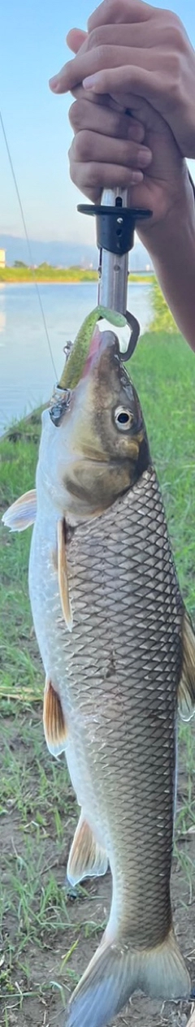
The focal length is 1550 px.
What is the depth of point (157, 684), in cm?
119.4
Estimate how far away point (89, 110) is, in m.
1.15
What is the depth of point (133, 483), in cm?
114.3
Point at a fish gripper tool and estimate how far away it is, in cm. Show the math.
Position in the image: (116, 252)
Edge pixels: (110, 190), (124, 358)
Size in pixels = √((124 - 110)² + (358 - 190)²) = 169 px
True size ≈ 12.5 cm
Depth = focal length · true size / size in pixels = 1550 · 12.5 / 169 = 114.6 cm
